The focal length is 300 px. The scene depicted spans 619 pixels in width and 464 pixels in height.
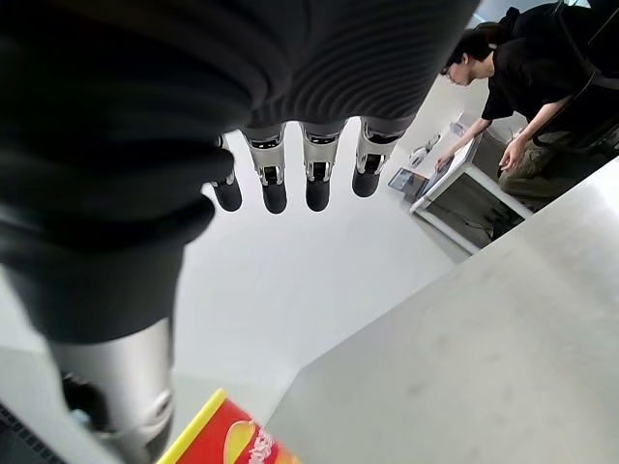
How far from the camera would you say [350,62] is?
0.066 meters

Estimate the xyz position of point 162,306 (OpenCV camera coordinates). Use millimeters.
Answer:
(-28, 12, 64)

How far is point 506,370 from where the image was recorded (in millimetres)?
309

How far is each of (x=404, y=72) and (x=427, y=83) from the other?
0.012 m

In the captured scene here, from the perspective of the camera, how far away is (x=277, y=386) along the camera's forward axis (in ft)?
2.962

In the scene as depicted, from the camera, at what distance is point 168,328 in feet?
0.227

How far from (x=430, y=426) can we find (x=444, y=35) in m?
0.384

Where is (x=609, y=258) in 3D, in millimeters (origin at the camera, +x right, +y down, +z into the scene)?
(313, 12, 301)

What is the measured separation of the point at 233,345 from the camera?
2.944ft

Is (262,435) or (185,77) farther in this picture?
(262,435)

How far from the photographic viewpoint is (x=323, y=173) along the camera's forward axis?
0.191 meters

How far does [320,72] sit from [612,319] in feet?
1.114

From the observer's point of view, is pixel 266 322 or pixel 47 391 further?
pixel 266 322

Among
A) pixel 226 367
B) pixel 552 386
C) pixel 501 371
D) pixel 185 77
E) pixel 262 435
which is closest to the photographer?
pixel 185 77

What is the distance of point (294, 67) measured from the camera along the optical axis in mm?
62

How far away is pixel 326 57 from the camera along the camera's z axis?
0.063 meters

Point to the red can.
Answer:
[228, 434]

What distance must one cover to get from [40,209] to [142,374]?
4.0 cm
